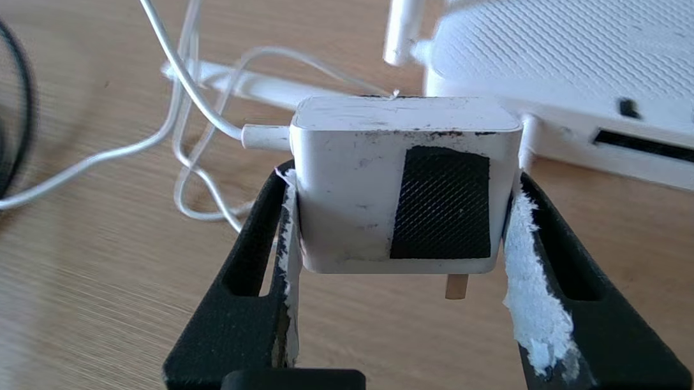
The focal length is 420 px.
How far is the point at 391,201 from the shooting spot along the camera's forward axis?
0.110 metres

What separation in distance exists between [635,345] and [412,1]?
145 mm

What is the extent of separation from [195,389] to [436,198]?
0.230ft

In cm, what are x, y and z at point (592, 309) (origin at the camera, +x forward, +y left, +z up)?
(7.8, -4.7, -2.2)

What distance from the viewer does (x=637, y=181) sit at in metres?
0.199

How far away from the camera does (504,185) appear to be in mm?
107

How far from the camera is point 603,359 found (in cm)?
7.0

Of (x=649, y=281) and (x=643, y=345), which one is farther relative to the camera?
(x=649, y=281)

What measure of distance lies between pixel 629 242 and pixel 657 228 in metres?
0.016

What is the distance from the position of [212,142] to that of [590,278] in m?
0.213

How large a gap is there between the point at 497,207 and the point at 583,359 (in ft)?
0.155

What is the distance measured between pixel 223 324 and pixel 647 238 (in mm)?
196

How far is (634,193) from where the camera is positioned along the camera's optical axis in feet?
0.646

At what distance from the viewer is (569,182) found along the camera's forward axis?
204 mm

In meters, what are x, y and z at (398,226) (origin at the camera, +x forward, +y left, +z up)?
(0.113, -0.014, -0.009)

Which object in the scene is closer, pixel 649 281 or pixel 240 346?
pixel 240 346

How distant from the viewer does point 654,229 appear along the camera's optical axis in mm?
187

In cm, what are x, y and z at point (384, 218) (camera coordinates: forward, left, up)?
(11.3, -1.0, -0.6)

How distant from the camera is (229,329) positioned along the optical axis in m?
0.077

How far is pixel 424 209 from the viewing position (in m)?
0.110
